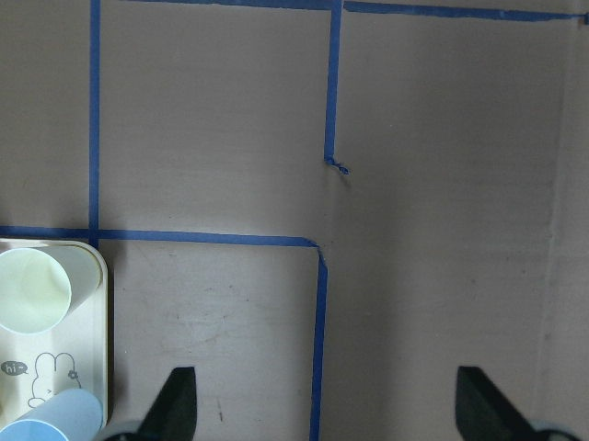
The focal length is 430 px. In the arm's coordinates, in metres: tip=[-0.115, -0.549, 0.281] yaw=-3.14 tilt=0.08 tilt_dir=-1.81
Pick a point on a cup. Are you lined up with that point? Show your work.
Cup: pixel (46, 280)
Spot straight below the gripper: (306, 266)
Offset right in the image ~ -0.273 m
Offset up in the image ~ -0.010 m
Image right, in the arm's axes = (cos(yaw), sin(yaw)) = (cos(-3.14), sin(-3.14)) = (-1.000, -0.002)
Image up, in the arm's axes = (-sin(yaw), cos(yaw)) = (0.002, -1.000)
Move = offset right * image right + offset up * image up = -0.273 * (-1.000, -0.002) + (-0.010) * (0.002, -1.000) = (0.273, 0.011) m
Goal = tip + move = (-0.115, -0.549) + (0.273, 0.011) = (0.158, -0.538) m
Distance to move = sqrt(0.273**2 + 0.011**2) = 0.273 m
Lined up (within 0.02 m)? 0.273 >= 0.02, so no
